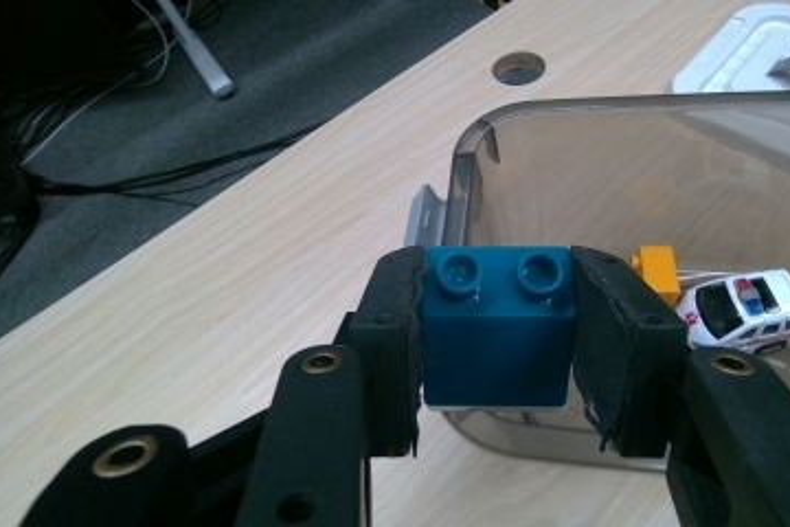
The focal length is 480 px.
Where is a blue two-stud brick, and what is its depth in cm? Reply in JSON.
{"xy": [497, 330], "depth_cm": 10.2}
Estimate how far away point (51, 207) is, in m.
1.373
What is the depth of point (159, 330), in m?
0.349
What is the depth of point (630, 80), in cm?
41.9
